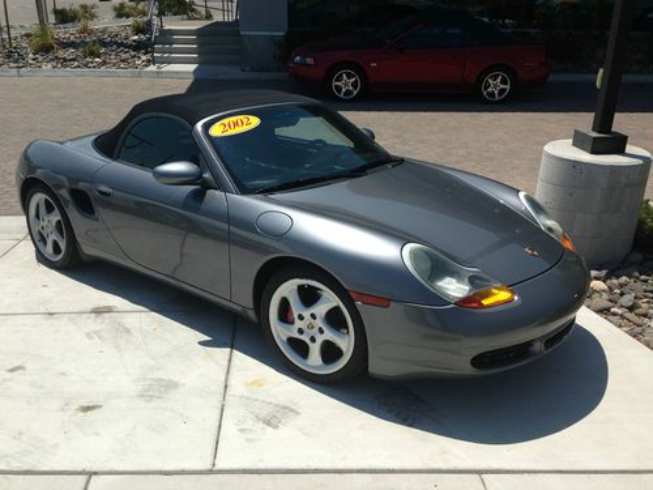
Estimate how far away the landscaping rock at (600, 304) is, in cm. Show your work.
Edge pixels: (587, 302), (611, 307)
True size ≈ 17.0 cm
Apparent size = √((611 − 587)² + (307 − 302)²) = 25 px
Focal length ≈ 700 px
Depth = focal length × true size / apparent size = 700 × 17.0 / 25 = 476.0 cm
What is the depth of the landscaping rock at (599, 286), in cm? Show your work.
Edge pixels: (589, 286), (608, 287)
True size ≈ 13.2 cm
Apparent size = √((608 − 589)² + (287 − 286)²) = 19 px
Depth = focal length × true size / apparent size = 700 × 13.2 / 19 = 486.3 cm
